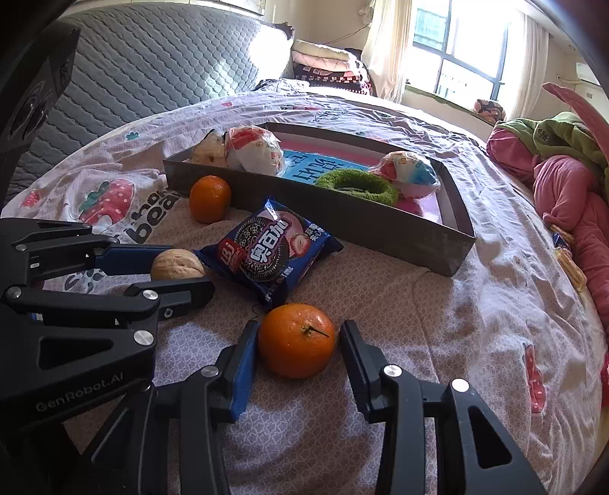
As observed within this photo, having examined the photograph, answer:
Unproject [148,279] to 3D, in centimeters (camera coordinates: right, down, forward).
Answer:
(-10.7, 0.9, 13.7)

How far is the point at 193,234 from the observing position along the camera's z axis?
0.531 feet

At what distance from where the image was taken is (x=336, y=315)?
0.434ft

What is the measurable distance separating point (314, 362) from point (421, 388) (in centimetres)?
4.7

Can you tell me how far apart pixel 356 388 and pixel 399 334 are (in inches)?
2.22

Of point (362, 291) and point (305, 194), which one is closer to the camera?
point (362, 291)

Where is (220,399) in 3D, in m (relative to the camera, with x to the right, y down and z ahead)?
(-0.027, 0.045, 0.067)

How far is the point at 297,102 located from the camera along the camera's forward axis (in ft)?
2.024

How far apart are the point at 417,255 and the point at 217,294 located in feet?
0.462

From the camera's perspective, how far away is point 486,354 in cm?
10.5

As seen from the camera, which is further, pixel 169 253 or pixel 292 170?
pixel 292 170

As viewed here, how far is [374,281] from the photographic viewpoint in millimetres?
147

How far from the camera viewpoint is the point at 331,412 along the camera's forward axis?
91 mm

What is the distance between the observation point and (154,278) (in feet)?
0.367

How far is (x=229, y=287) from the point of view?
0.141 meters

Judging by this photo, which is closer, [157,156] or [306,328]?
[306,328]

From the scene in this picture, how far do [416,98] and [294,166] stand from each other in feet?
8.996

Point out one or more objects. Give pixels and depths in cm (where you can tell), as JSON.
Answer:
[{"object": "grey quilted headboard", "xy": [152, 65]}, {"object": "orange", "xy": [297, 345], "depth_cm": 9.5}]
